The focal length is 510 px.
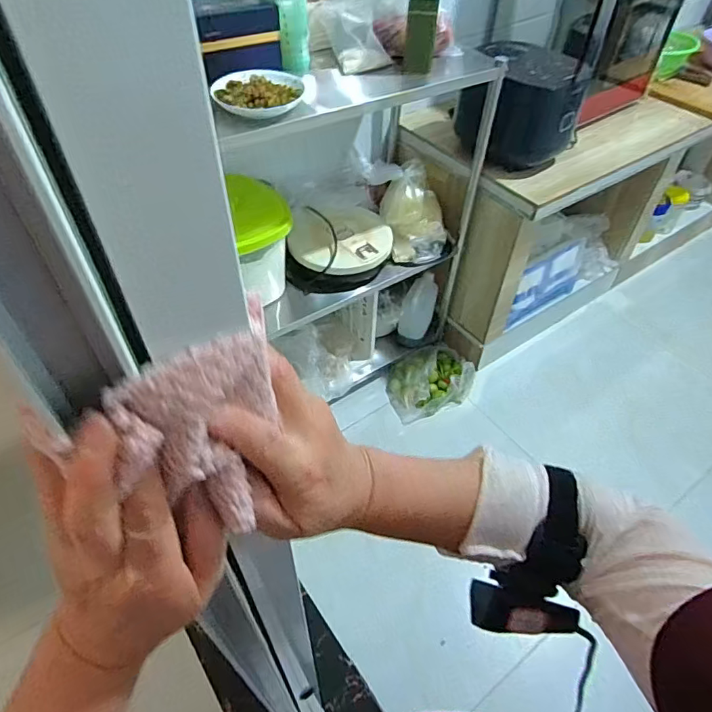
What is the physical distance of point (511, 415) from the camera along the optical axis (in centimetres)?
163.3

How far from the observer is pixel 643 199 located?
179.0cm

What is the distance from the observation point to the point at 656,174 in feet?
5.660

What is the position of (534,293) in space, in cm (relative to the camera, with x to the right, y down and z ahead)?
(58.3, -20.5, 165.5)

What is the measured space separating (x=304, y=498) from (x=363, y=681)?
3.670 feet

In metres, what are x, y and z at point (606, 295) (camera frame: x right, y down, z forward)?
(0.971, -0.235, 1.967)

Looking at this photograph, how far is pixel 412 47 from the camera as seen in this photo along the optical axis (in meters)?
1.075

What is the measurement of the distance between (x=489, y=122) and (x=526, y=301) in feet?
2.010

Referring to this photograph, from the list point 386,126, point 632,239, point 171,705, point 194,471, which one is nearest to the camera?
point 194,471

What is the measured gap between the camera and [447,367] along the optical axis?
67.34 inches

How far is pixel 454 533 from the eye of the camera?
1.040 feet

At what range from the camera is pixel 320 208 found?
1427 millimetres

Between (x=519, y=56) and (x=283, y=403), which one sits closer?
(x=283, y=403)

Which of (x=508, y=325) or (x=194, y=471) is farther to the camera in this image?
(x=508, y=325)

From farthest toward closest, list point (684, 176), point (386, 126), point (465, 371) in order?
point (684, 176) → point (465, 371) → point (386, 126)

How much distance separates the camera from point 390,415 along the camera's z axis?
1.652m

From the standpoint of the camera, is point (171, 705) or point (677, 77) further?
point (677, 77)

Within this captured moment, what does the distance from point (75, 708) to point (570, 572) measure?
292mm

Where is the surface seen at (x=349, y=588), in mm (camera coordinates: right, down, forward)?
(-16, 579, 1262)

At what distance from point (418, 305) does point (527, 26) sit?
3.136 feet

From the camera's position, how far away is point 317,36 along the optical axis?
110.2 cm

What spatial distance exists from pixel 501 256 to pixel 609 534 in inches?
48.54

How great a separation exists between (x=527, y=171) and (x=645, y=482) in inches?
38.41
